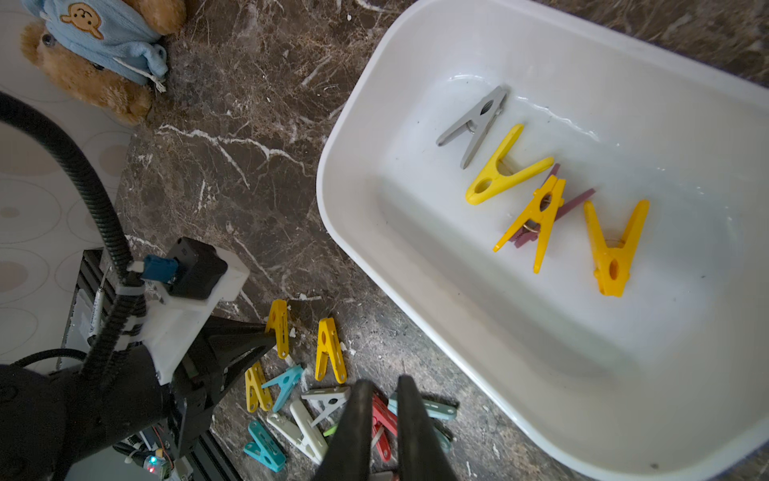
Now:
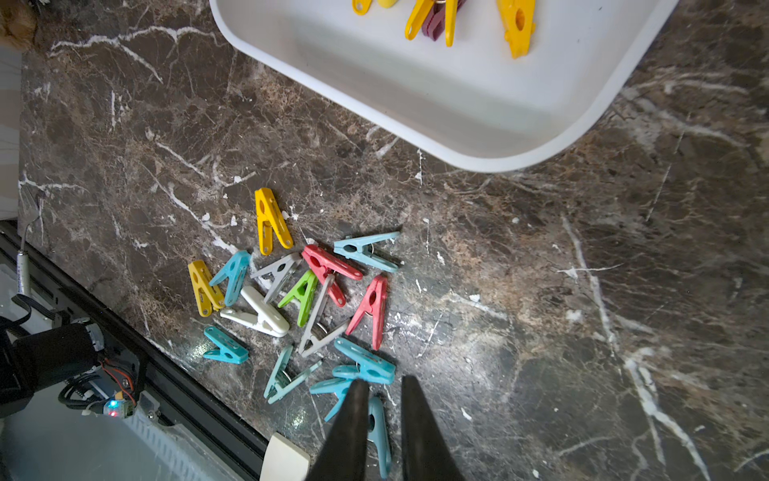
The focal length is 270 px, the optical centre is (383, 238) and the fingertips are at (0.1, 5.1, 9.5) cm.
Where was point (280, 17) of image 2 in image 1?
[369, 176]
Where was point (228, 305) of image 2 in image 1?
[274, 411]
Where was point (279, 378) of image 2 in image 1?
out of view
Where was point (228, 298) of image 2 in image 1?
[276, 406]
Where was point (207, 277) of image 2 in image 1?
[259, 377]
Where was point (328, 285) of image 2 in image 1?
[377, 441]
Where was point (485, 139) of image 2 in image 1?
[560, 358]
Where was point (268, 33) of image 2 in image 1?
[357, 198]
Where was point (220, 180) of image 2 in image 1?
[286, 292]
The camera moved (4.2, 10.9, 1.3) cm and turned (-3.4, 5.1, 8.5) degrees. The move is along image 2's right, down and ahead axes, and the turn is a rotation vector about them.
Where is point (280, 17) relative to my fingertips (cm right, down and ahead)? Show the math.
Same point in image 1: (369, 176)
Lens distortion: small
With the camera's turn undone = (369, 176) rotated by (3.4, -5.1, -8.5) degrees = (334, 163)
Disparity in y = 163 - 17 = 146 px
Pixels from centre = 163 - 238 = -75 px
Depth = (focal length · move down - pixels from centre · move ahead) / disparity = (270 · 10.9 - (-75) · 1.3) / 146 = (2943 - (-97.5)) / 146 = 3040.5 / 146 = 20.8 cm
Right of the camera ≈ -8.0 cm
Down from the camera ≈ -15.9 cm
From the fingertips = (right, down, depth) - fingertips = (-8.0, -15.9, 20.8) - (0.1, 5.1, 9.5) = (-8.1, -21.0, 11.3) cm
Between the fingers? no
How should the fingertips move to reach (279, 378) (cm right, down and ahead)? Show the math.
Same point in image 1: out of view, so can't triangulate
Depth ≈ 25.7 cm
Right of the camera ≈ -9.9 cm
Down from the camera ≈ 12.4 cm
From the fingertips = (right, down, depth) - fingertips = (-9.9, 12.4, 25.7) - (0.1, 5.1, 9.5) = (-10.0, 7.3, 16.2) cm
Between the fingers? no
